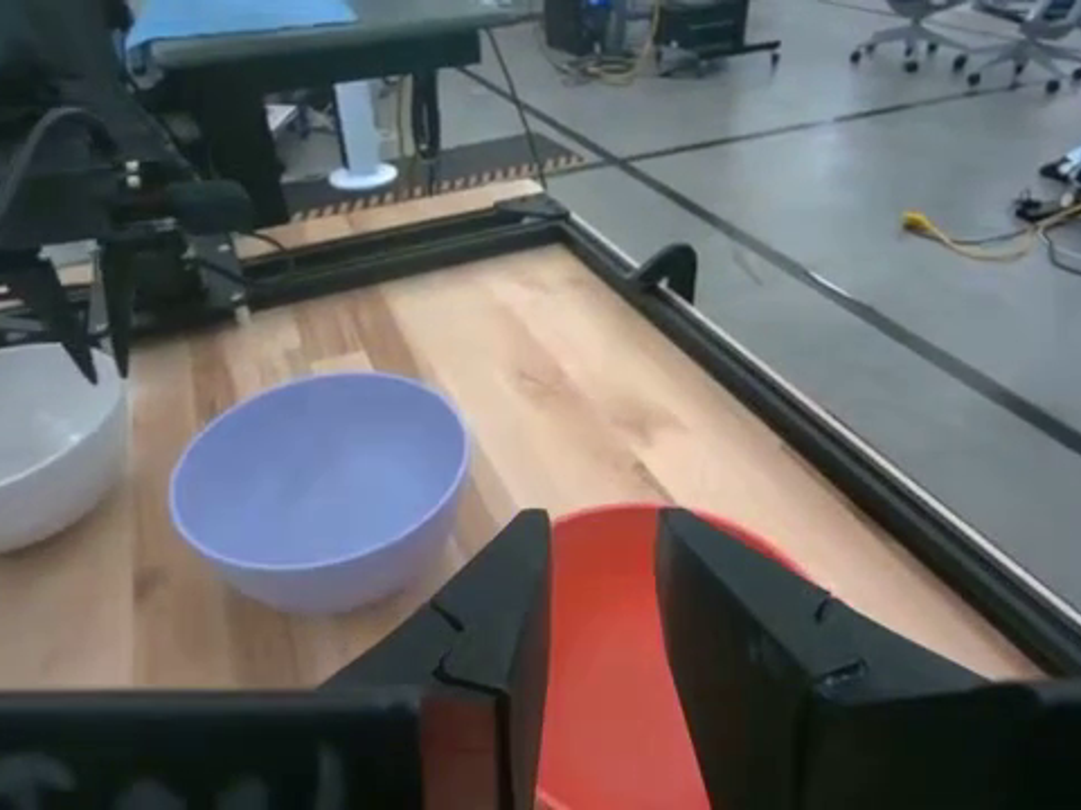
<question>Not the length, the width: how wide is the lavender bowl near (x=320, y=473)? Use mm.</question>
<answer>143 millimeters</answer>
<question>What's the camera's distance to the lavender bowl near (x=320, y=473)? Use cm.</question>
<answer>43.6 centimeters</answer>
